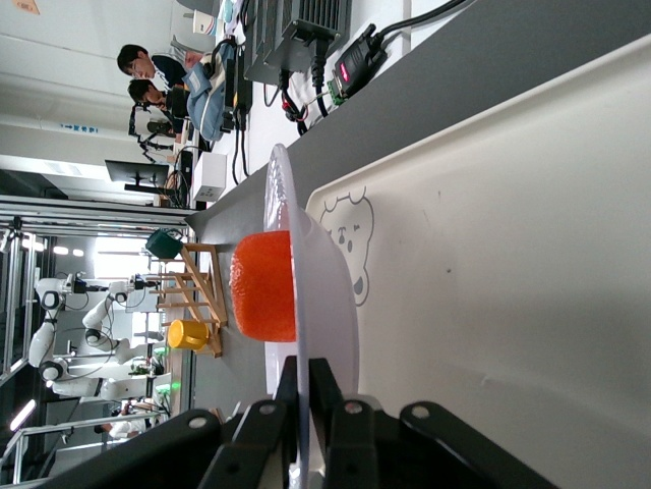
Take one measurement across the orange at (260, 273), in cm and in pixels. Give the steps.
True size ≈ 5.8 cm
Edge pixels: (258, 234), (265, 340)
Size in the image = sqrt((265 - 258)^2 + (340 - 234)^2) = 106 px
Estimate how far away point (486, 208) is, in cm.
20.0
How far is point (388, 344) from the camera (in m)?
0.27
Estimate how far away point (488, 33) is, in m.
0.21
